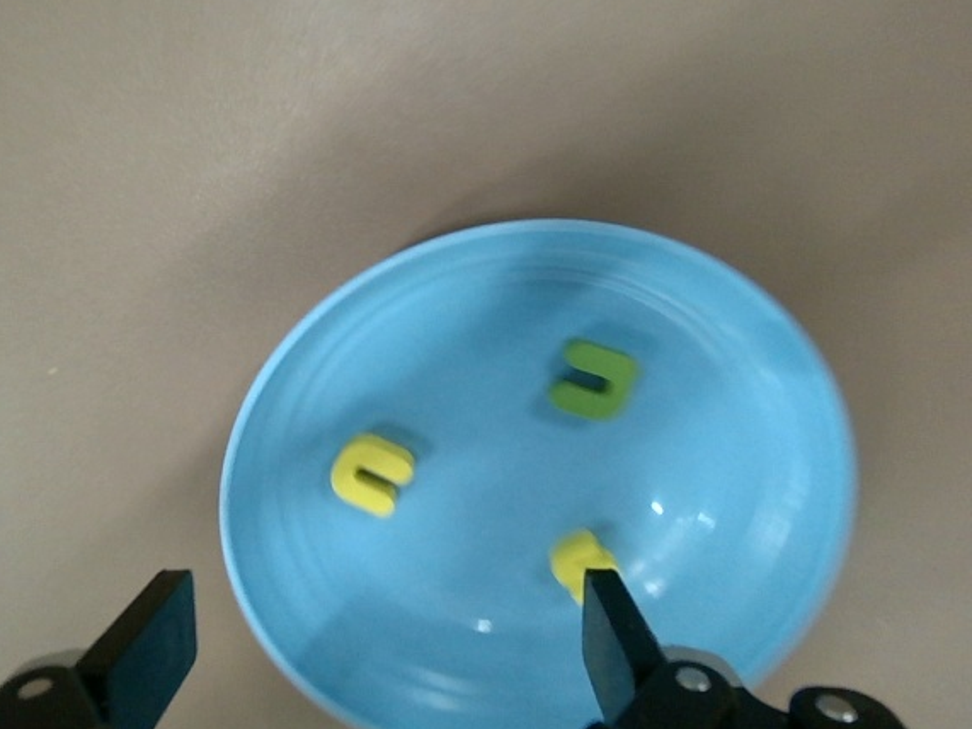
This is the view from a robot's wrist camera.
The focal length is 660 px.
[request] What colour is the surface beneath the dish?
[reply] Beige or light brown
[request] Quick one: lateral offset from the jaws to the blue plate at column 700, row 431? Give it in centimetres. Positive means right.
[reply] +9.8
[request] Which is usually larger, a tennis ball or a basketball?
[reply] A basketball
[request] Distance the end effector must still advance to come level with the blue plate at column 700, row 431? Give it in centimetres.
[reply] 5.3
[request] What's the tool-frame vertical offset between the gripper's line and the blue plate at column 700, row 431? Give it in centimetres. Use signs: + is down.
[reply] -2.6
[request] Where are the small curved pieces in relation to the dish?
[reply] The small curved pieces are on the dish.
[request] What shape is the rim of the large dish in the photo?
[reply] The rim of the dish is round.
